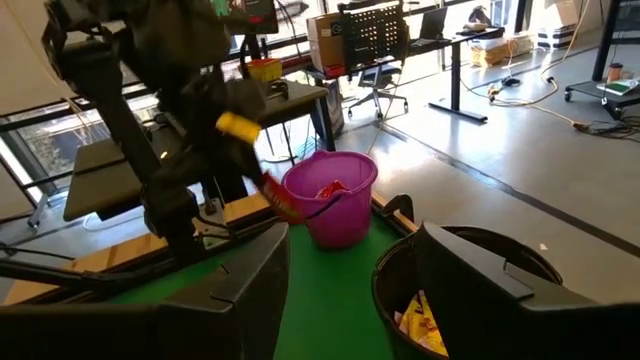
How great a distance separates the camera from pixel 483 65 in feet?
14.66

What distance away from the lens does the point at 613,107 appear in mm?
2532

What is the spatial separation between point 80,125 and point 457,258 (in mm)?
3545

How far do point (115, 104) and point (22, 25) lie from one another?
2699 millimetres

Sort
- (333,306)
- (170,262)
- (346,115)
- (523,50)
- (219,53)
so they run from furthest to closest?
1. (523,50)
2. (346,115)
3. (170,262)
4. (333,306)
5. (219,53)

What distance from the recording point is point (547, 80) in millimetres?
3566

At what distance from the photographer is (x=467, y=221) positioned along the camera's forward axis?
186.2 cm

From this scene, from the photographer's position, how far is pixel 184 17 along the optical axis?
10.65 inches

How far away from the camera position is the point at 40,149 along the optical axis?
2805 millimetres

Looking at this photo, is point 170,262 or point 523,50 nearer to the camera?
point 170,262

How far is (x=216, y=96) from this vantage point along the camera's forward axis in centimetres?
33.9

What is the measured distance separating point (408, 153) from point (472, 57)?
9.093 feet

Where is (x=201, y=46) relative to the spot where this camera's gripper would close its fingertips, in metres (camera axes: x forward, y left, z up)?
(0.174, 0.120, 0.136)

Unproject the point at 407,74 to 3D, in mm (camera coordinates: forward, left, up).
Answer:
(3991, -1003, 1301)

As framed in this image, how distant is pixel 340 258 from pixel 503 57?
16.265ft

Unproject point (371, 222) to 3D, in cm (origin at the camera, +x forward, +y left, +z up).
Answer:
(64.2, -9.0, -8.4)

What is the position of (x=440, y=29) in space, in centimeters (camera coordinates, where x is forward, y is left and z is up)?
(275.9, -97.8, 128.9)

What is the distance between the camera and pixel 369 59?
2.30 m

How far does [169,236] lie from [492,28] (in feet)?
9.81

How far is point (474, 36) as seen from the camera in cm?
257.8

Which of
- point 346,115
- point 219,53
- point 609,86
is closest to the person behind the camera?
point 219,53

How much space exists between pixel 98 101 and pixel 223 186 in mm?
496

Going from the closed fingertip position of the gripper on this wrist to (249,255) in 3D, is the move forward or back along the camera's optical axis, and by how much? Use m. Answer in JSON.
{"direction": "back", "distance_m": 0.030}

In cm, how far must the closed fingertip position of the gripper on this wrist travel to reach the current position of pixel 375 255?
47.2

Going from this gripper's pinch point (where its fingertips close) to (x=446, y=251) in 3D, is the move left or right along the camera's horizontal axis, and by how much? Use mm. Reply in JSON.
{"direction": "right", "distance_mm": 20}

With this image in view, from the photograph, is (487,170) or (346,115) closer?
(487,170)

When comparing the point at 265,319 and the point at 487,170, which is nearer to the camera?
the point at 265,319
